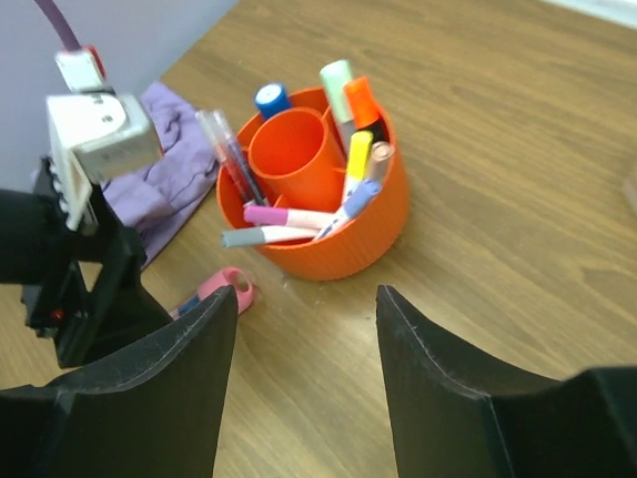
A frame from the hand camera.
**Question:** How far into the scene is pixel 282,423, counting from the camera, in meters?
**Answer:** ~0.355 m

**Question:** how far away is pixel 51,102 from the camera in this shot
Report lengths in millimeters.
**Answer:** ~222 mm

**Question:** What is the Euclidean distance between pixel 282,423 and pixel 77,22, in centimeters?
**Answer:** ~52.9 cm

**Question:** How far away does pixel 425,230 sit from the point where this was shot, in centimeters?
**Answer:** ~38.6 cm

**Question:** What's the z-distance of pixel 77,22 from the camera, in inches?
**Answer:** ~21.1 in

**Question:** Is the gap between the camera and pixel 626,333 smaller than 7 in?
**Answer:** No

